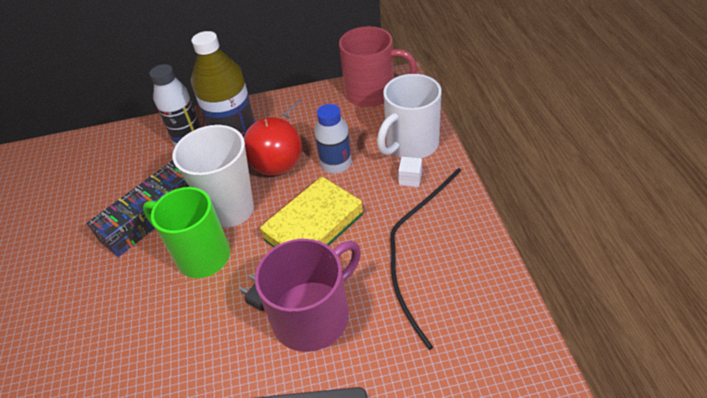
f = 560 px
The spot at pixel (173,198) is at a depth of 25.4 inches.
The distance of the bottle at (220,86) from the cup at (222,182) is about 5.3 inches.
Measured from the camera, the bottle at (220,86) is 27.5 inches away.
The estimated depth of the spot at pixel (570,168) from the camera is 67.4 inches.
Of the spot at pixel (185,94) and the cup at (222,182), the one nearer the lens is the cup at (222,182).
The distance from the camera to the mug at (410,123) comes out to 28.3 inches.
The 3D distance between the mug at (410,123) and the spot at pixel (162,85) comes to 13.1 inches.
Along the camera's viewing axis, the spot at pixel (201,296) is 25.4 inches out.
